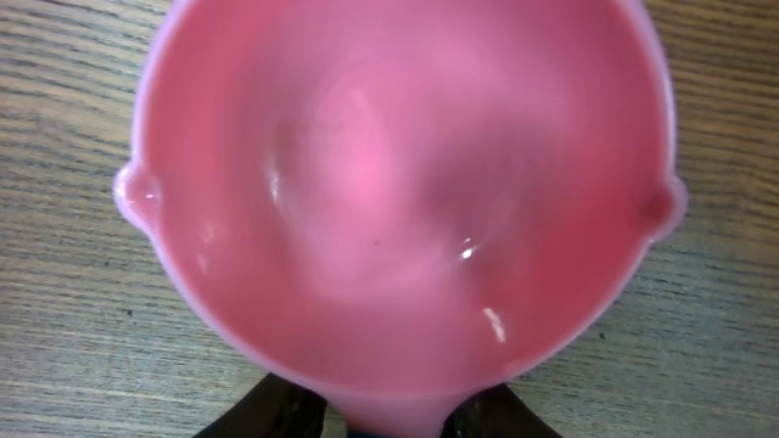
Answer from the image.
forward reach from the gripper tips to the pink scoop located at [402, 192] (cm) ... 1.3
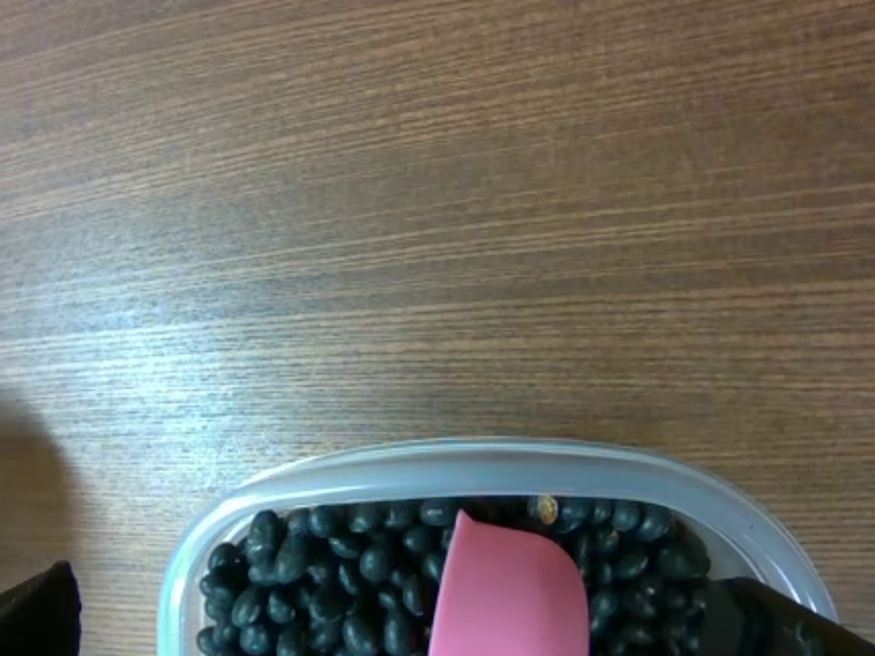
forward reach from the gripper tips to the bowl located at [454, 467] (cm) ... 6.0
